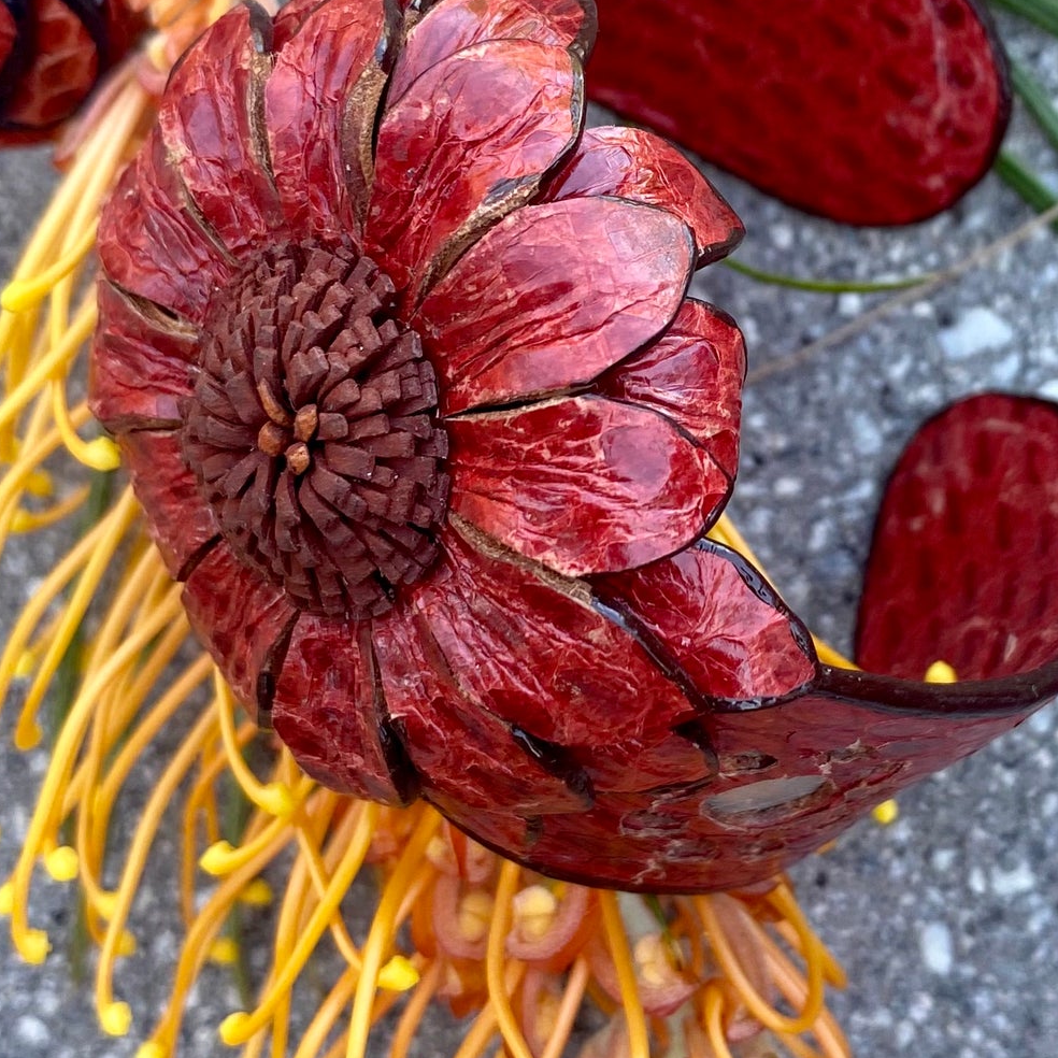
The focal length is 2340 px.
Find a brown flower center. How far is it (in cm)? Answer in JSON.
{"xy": [318, 430], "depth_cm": 15.1}
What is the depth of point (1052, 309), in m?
0.22
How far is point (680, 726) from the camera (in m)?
0.15
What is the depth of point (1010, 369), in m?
0.22
